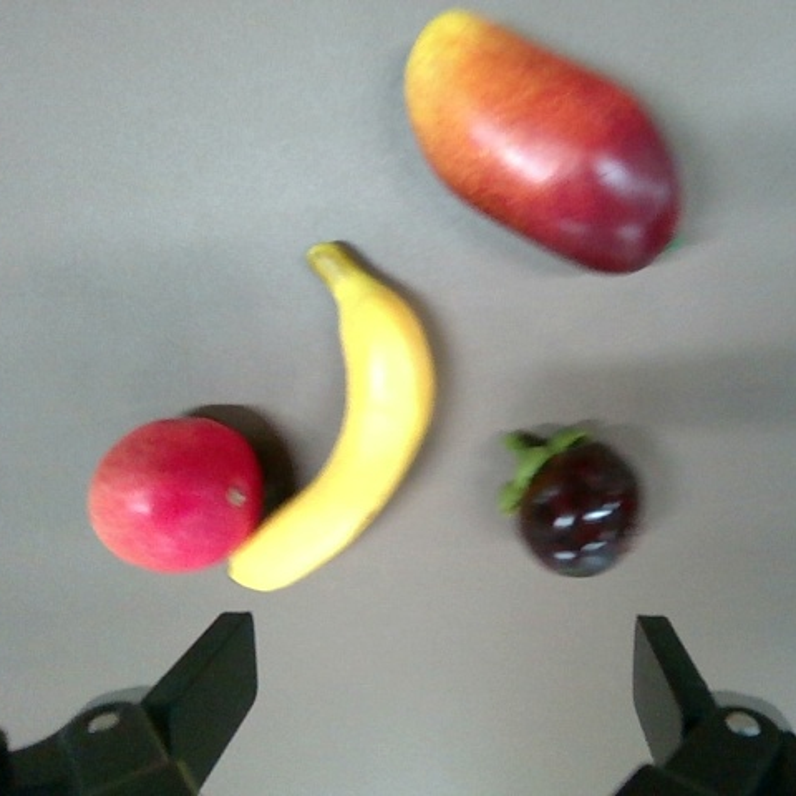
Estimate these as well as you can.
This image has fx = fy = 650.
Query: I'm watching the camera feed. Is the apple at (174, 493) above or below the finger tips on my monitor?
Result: above
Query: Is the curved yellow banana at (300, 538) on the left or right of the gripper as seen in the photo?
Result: left
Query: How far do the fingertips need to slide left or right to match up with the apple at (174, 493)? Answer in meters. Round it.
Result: left by 0.13 m
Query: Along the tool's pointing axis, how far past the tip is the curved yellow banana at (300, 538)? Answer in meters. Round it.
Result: 0.15 m
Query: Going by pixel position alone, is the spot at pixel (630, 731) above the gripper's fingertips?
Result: no
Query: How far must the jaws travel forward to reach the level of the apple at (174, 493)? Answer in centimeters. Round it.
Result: 13 cm
